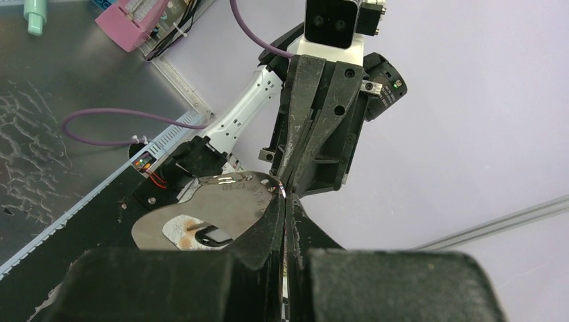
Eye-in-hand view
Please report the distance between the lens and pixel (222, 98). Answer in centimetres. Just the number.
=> 84.7
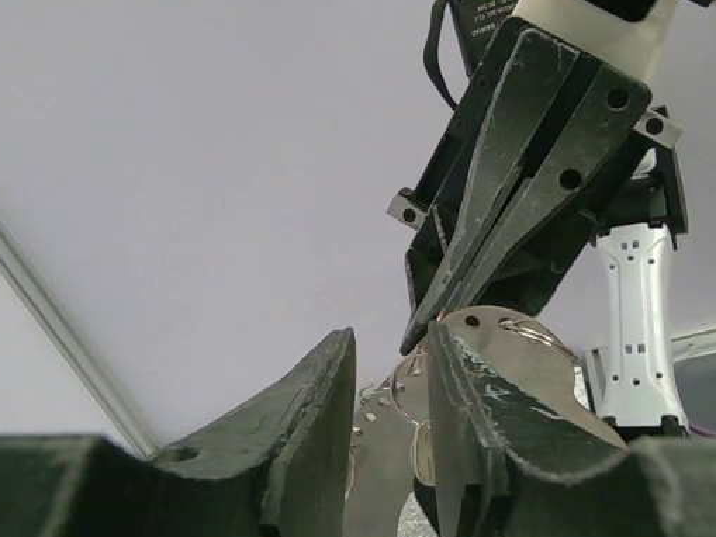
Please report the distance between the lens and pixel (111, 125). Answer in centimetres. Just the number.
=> 78.7
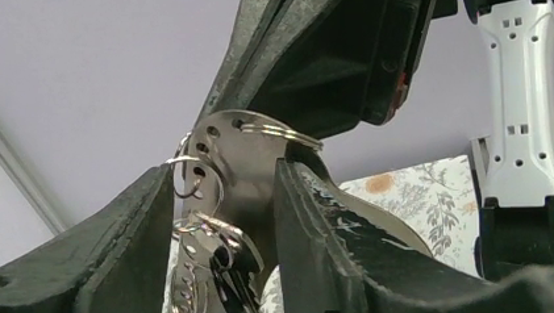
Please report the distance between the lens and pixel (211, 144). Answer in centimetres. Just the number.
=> 16.3
